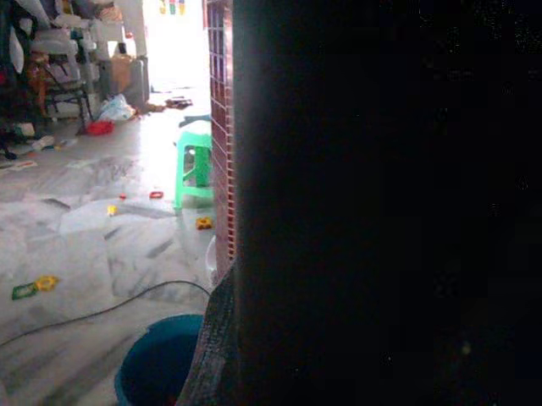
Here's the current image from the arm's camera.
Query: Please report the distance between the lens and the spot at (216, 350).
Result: From the viewpoint of this photo, the spot at (216, 350) is 2.5 in away.
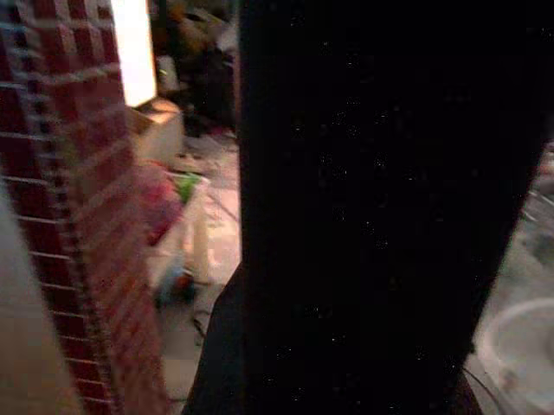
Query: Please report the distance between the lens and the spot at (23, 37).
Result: From the viewpoint of this photo, the spot at (23, 37) is 11.2 in away.
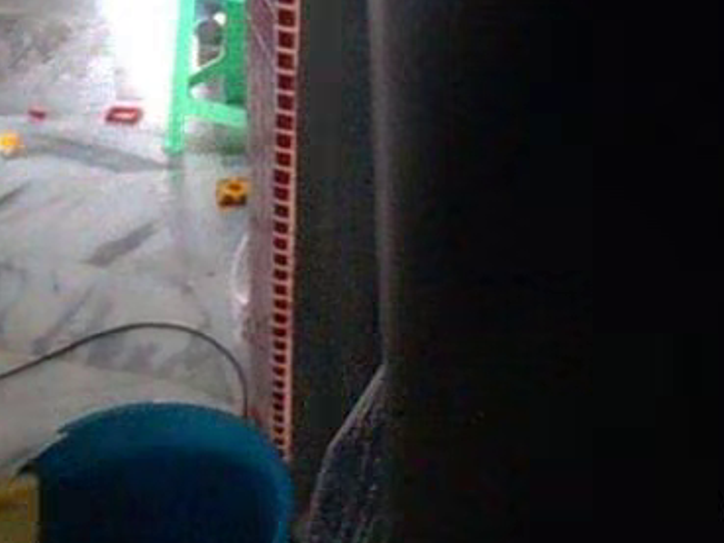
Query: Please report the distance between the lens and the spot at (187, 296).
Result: From the viewpoint of this photo, the spot at (187, 296) is 53.6 in away.
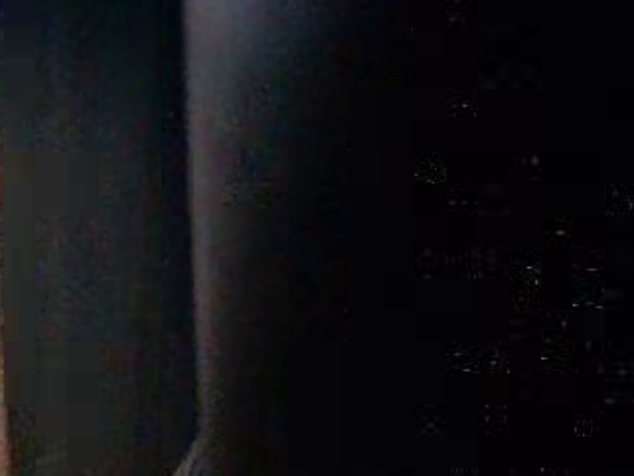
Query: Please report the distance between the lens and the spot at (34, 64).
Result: From the viewpoint of this photo, the spot at (34, 64) is 14.2 in away.
